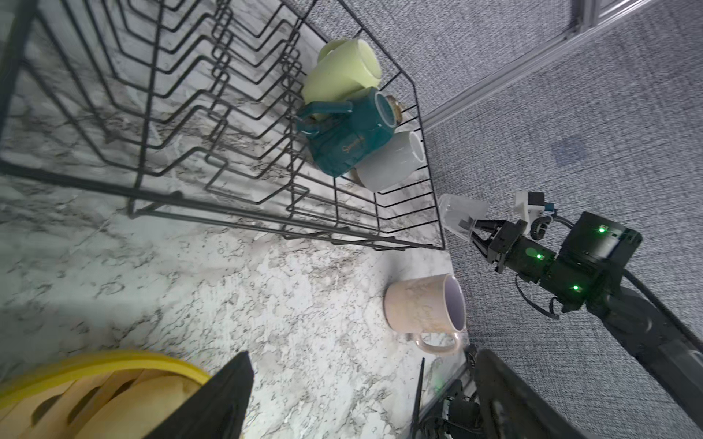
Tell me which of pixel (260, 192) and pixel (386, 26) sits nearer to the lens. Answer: pixel (260, 192)
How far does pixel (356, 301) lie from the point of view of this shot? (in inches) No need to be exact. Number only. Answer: 15
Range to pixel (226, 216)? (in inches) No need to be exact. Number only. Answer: 11
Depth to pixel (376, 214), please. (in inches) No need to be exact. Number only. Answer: 18
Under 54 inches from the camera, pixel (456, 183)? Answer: yes
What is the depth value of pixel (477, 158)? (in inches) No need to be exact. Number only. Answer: 31
